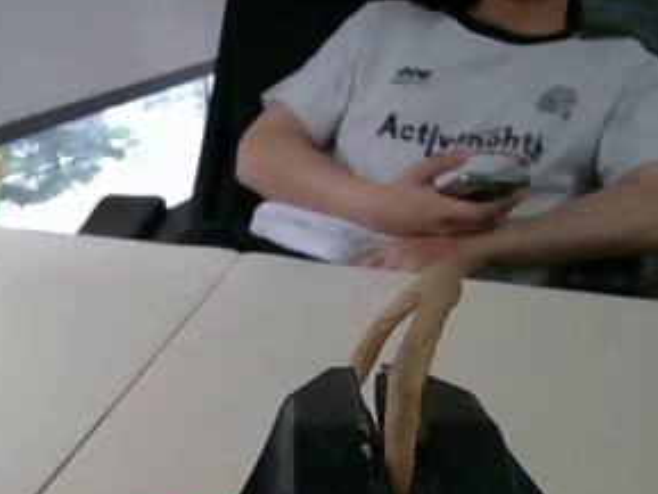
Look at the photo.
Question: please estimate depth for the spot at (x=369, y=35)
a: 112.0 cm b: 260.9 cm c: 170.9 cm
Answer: a

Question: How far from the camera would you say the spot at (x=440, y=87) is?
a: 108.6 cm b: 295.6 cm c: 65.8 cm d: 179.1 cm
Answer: a

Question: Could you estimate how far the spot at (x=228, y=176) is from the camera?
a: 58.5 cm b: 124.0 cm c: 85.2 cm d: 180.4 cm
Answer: b

